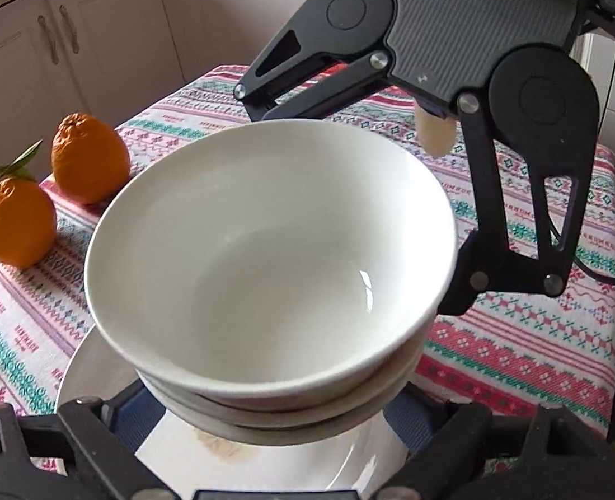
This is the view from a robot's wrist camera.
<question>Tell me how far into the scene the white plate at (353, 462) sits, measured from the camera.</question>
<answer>0.184 m</answer>
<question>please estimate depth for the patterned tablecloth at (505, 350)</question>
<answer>0.234 m</answer>
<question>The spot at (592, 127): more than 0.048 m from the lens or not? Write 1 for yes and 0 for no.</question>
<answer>1</answer>
